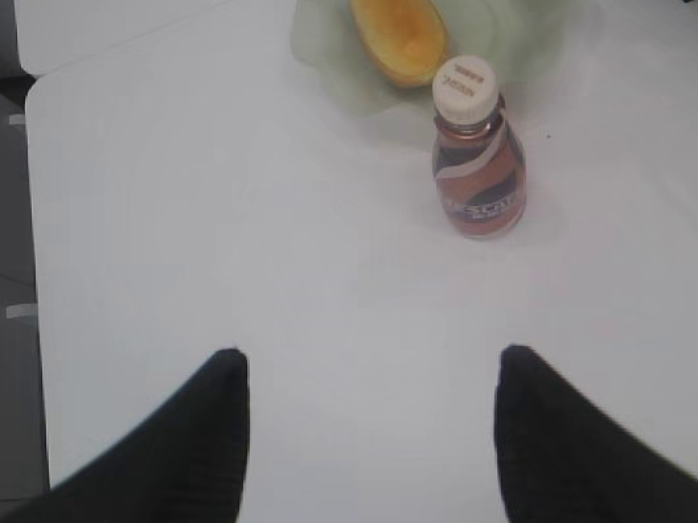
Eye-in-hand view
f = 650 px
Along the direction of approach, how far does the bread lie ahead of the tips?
Roughly 0.381 m ahead of the tips.

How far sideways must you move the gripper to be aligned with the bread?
0.027 m to the right, roughly.

